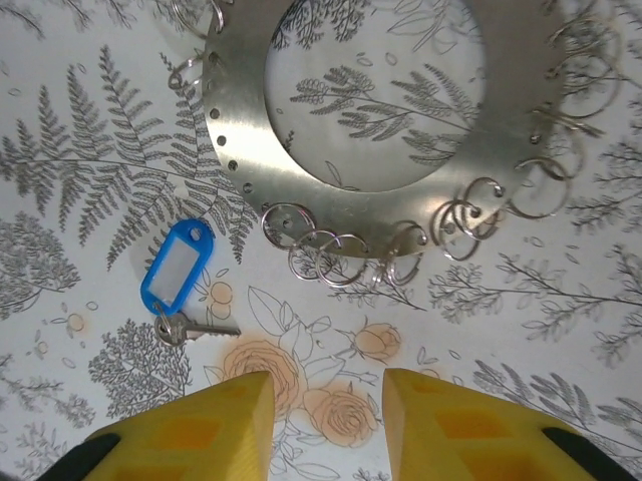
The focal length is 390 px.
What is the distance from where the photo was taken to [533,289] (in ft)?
0.499

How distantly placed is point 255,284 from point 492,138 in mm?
114

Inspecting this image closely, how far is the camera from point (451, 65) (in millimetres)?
149

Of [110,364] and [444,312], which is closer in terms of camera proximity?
[444,312]

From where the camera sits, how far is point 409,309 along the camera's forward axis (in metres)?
0.162

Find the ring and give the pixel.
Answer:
(242, 130)

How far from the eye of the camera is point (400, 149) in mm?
156

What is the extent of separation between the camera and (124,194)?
0.595ft

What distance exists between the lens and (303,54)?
0.521 feet

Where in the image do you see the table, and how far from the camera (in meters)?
[80, 120], 0.181 meters

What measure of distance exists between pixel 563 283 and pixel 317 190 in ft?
0.338

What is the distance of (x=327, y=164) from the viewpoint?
0.531 feet

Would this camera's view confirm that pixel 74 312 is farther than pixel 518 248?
Yes

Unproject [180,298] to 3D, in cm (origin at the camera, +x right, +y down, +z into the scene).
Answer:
(-6.5, 2.6, 17.8)

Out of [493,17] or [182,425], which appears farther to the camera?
[493,17]

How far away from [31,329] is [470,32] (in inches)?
9.72

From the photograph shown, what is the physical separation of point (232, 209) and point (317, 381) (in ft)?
0.278

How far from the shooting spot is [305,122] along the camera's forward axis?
6.37 inches

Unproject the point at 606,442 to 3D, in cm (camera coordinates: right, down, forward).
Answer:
(11.2, 8.0, 15.3)
